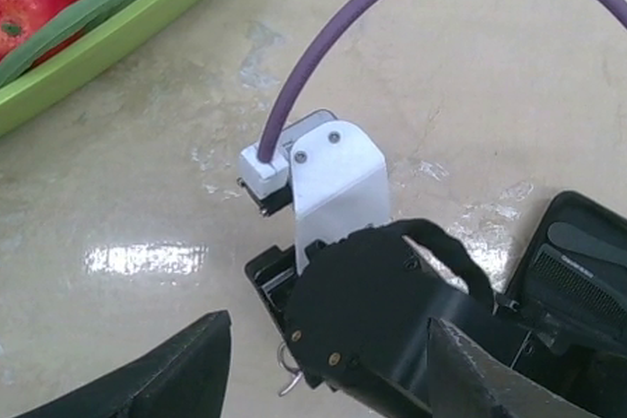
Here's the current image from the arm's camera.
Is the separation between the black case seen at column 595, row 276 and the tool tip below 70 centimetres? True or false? true
